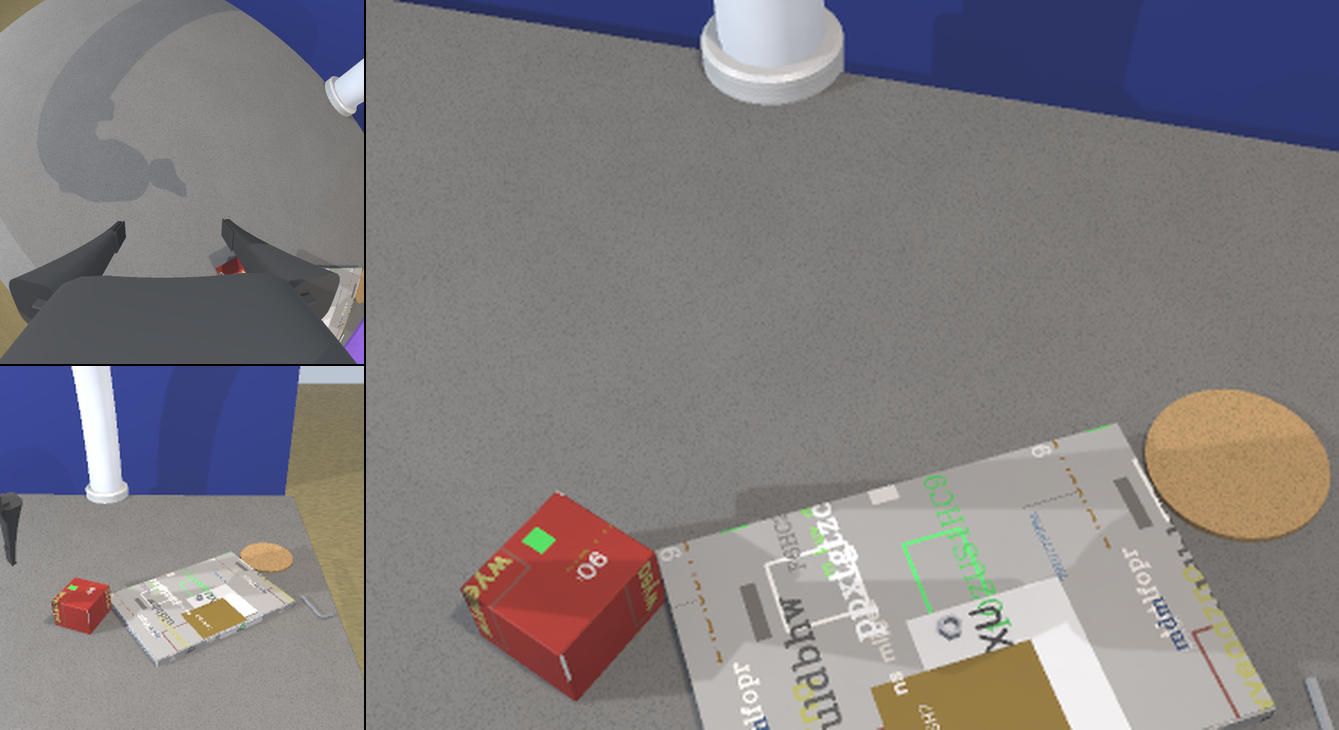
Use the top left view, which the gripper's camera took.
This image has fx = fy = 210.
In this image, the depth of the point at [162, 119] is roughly 0.269 meters.
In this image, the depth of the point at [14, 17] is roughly 1.049 meters.
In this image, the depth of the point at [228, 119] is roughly 0.282 meters.
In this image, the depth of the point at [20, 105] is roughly 0.243 meters.
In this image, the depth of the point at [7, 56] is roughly 0.250 meters.
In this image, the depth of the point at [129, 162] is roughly 0.254 meters.
